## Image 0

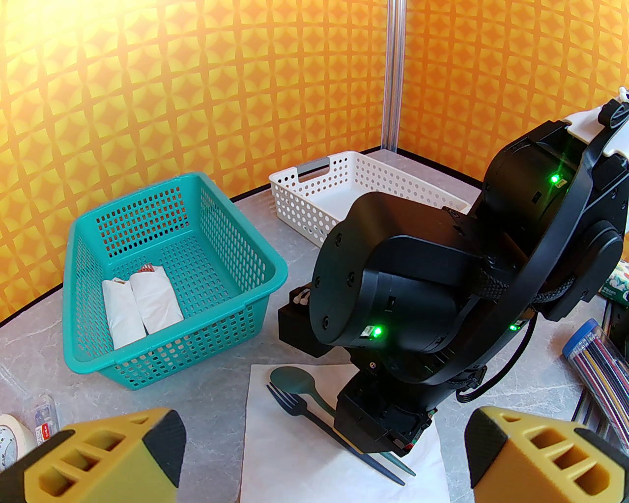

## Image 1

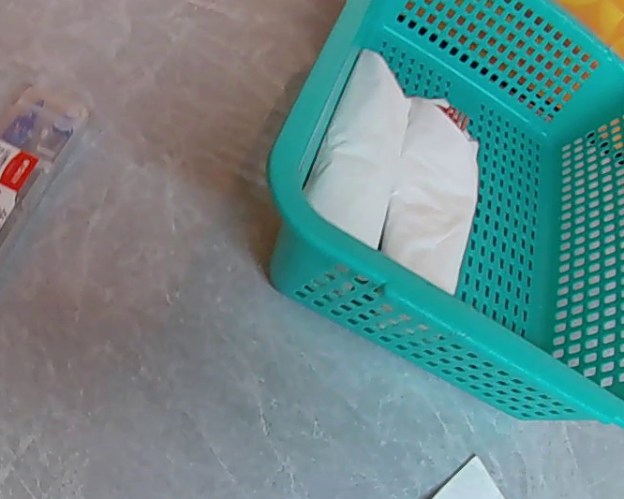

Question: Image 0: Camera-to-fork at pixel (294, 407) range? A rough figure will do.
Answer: That's 32 cm.

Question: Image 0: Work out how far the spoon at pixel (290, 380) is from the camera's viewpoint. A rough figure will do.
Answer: Looks like 35 cm.

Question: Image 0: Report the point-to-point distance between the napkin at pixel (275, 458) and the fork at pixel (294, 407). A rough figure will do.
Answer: About 6 cm.

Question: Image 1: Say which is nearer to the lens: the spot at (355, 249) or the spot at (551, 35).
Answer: The spot at (355, 249) is closer to the camera.

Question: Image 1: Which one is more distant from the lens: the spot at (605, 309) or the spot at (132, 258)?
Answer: That's the spot at (605, 309).

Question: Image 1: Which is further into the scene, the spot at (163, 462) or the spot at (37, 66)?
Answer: The spot at (37, 66), by depth.

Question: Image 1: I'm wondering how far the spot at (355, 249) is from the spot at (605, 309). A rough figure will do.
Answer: They're about 23 cm apart.

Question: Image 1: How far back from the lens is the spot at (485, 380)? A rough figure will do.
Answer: 33 cm.

